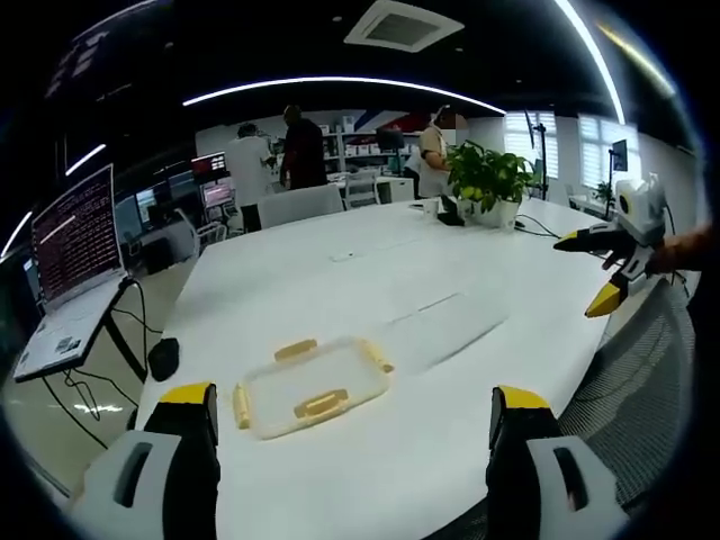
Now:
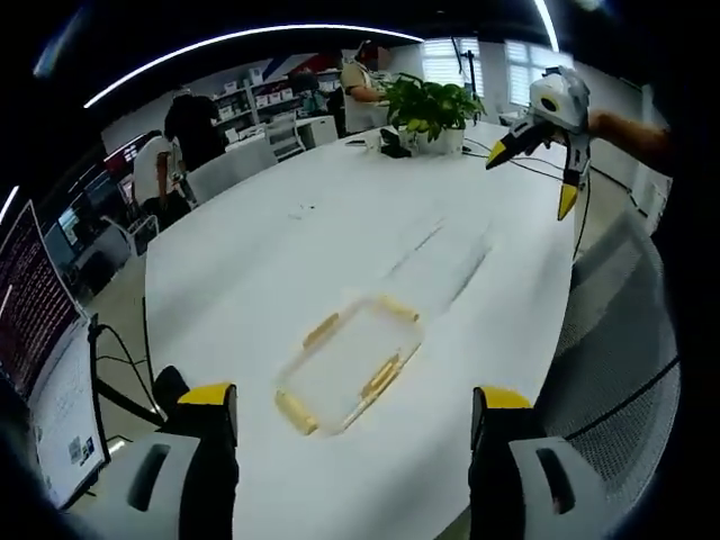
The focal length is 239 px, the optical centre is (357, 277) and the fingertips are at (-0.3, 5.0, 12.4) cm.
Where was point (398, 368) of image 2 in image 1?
[348, 406]
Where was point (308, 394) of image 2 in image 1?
[260, 398]
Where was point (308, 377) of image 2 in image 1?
[268, 385]
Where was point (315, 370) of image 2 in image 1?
[277, 382]
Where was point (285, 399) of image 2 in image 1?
[238, 392]
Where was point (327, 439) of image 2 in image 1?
[255, 441]
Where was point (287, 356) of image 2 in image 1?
[261, 362]
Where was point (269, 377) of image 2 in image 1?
[239, 373]
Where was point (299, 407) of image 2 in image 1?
[244, 403]
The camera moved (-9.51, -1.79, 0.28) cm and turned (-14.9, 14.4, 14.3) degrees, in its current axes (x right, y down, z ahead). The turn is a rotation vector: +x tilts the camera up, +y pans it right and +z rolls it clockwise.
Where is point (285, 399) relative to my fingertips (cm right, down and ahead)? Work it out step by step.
Same point in image 1: (238, 392)
Lens distortion: too large to triangulate
Depth by eye ≈ 24.1 cm
Right of the camera ≈ -8.3 cm
Down from the camera ≈ 14.1 cm
From the fingertips = (right, down, depth) - fingertips = (-8.3, 14.1, 24.1) - (-0.3, 5.0, 12.4) = (-8.0, 9.1, 11.7) cm
Is that point where the fingertips would close? no
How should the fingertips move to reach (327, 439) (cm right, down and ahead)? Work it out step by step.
Same point in image 1: (255, 441)
Lens distortion: too large to triangulate
Depth by eye ≈ 21.2 cm
Right of the camera ≈ -3.1 cm
Down from the camera ≈ 17.3 cm
From the fingertips = (right, down, depth) - fingertips = (-3.1, 17.3, 21.2) - (-0.3, 5.0, 12.4) = (-2.8, 12.3, 8.8) cm
Is that point where the fingertips would close? no
